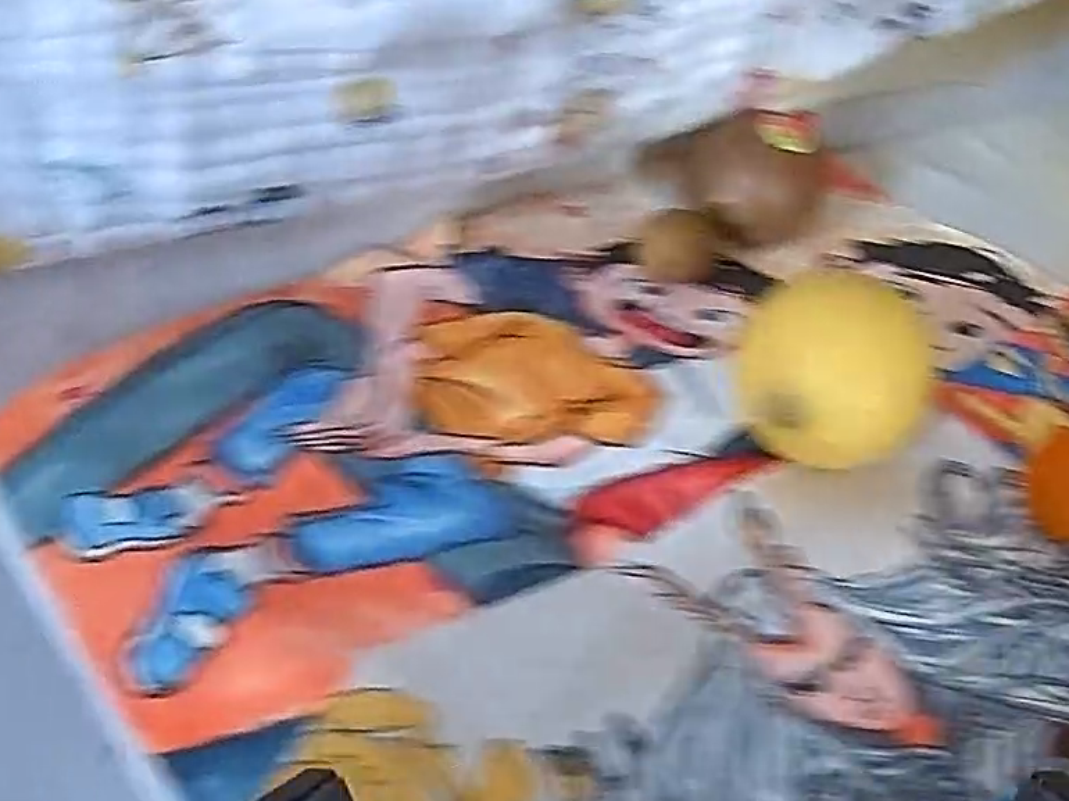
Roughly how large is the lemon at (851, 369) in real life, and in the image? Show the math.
Real size: about 5.7 cm
Edge pixels: (729, 369), (936, 369)
Size in the image = 936 - 729 = 207 px
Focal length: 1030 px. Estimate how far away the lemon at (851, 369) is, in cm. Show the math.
Distance = focal length * real size / size in the image = 1030 * 5.7 / 207 = 28.4 cm
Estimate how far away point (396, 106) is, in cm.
25.6
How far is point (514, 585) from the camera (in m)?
0.24
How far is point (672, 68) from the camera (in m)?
0.32
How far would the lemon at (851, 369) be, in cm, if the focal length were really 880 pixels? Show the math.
Distance = focal length * real size / size in the image = 880 * 5.7 / 207 = 24.2 cm
